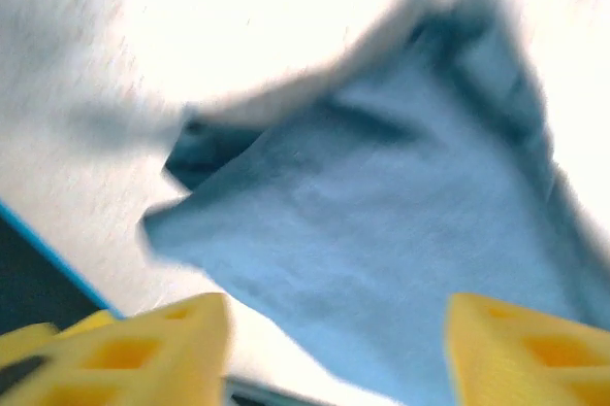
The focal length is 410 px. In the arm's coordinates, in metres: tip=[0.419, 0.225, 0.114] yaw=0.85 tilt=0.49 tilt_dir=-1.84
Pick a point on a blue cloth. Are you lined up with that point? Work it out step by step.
Blue cloth: pixel (411, 190)
Where the gripper would land: (433, 127)
Gap right in the image: about -0.004 m
Gap up in the image: about -0.030 m
Image right, in the arm's axes = (cos(yaw), sin(yaw)) = (cos(0.85), sin(0.85)) = (0.660, 0.751)
Image up, in the arm's axes = (-sin(yaw), cos(yaw)) = (-0.751, 0.660)
Move = gap right * image right + gap up * image up = -0.004 * (0.660, 0.751) + (-0.030) * (-0.751, 0.660) = (0.020, -0.023) m
Goal = tip + move = (0.419, 0.225) + (0.020, -0.023) = (0.439, 0.202) m
Distance to move = sqrt(0.020^2 + (-0.023)^2) = 0.030 m
Lined up (within 0.02 m)? 0.030 >= 0.02, so no
